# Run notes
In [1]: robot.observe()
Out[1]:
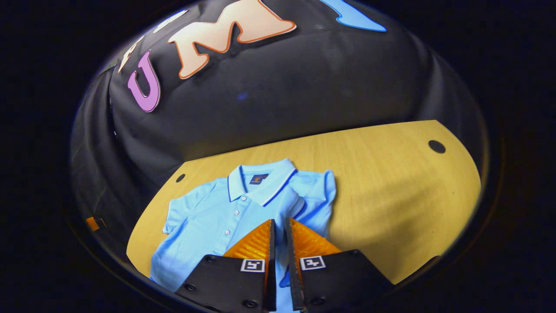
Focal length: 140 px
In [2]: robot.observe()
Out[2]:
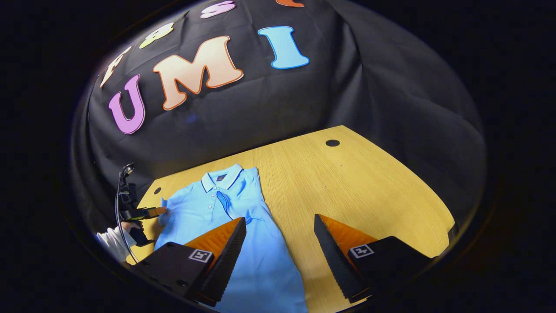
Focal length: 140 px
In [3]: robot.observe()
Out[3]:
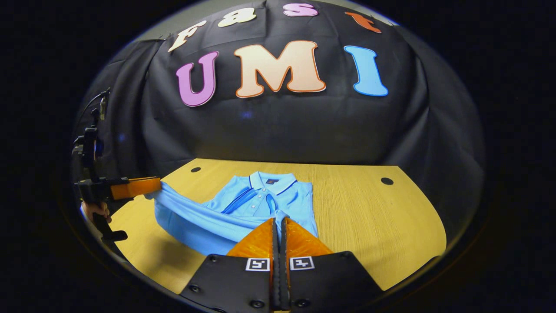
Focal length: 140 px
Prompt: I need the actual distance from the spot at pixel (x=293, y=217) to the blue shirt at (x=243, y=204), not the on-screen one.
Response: about 5.6 inches

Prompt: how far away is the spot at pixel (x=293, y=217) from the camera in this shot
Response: about 11.6 inches

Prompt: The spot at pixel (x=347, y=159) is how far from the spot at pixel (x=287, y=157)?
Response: about 10.1 inches

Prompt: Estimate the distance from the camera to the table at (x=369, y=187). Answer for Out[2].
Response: about 11.2 inches

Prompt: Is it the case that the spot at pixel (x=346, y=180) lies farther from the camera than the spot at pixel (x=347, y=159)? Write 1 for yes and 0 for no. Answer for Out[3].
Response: 0

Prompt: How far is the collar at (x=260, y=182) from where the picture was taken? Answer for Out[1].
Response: about 11.2 inches

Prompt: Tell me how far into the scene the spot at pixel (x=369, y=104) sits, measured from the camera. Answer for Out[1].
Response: about 10.8 inches

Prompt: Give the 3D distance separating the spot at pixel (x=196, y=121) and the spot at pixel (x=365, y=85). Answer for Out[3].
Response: about 30.2 inches

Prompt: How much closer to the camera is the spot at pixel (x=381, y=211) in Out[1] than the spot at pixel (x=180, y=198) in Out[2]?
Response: 9.5 inches

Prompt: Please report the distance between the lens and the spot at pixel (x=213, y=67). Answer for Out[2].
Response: about 14.3 inches

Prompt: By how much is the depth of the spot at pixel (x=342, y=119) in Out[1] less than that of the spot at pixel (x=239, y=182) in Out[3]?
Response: 5.4 inches

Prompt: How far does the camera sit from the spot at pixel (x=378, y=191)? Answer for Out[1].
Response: about 6.6 inches

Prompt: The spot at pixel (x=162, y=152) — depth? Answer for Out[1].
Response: about 19.0 inches

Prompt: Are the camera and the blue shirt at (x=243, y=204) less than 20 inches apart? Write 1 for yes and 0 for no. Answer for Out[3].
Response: 1

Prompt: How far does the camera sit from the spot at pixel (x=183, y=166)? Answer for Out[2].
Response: about 21.5 inches

